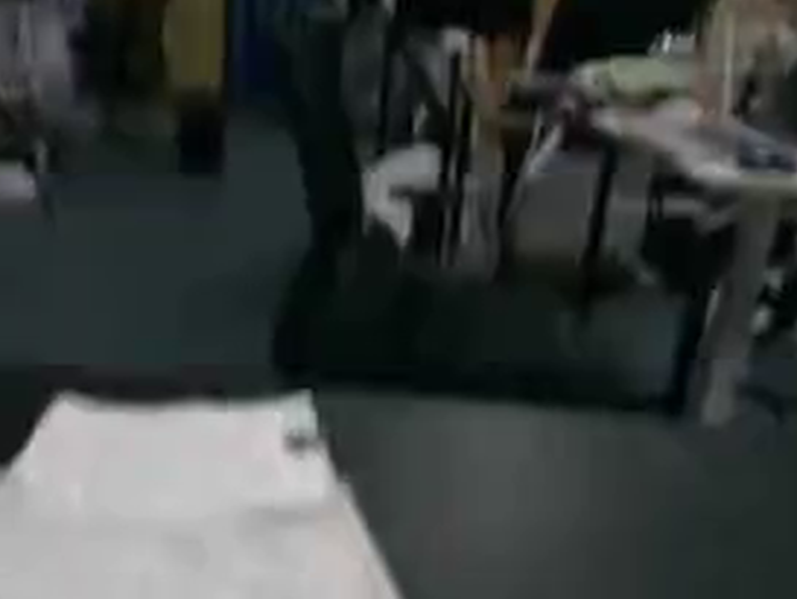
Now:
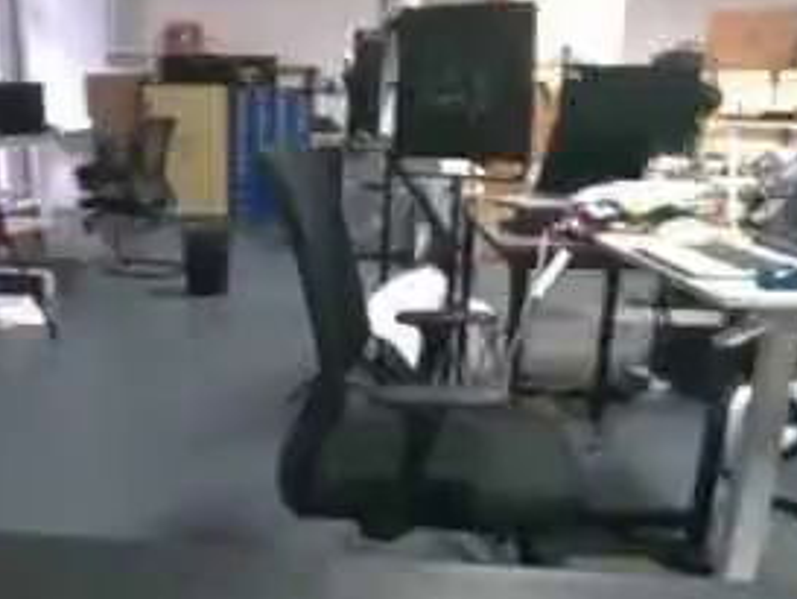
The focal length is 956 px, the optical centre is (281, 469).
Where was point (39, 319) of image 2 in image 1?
[31, 190]
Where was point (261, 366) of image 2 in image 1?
[254, 243]
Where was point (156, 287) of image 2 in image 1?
[149, 160]
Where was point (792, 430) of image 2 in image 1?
[764, 312]
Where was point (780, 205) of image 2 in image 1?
[774, 89]
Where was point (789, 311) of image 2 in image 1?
[766, 194]
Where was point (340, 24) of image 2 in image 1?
out of view
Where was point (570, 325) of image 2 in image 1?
[564, 211]
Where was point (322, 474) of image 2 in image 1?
[312, 343]
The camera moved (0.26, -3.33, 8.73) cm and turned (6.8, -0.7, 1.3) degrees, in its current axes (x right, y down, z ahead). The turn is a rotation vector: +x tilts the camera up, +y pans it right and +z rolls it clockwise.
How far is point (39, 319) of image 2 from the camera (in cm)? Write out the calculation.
In image 1: (31, 190)
Lens distortion: small
Corrected for the turn = (31, 190) rotated by (-6.8, 0.7, -1.3) degrees = (45, 316)
Parallax in x = 45 - 39 = 6 px, too small to triangulate
Depth ≈ 475.9 cm
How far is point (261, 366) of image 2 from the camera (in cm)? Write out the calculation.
In image 1: (254, 243)
Lens distortion: small
Corrected for the turn = (254, 243) rotated by (-6.8, 0.7, -1.3) degrees = (262, 361)
Parallax in y = 361 - 366 = -5 px, too small to triangulate
Depth ≈ 416.2 cm
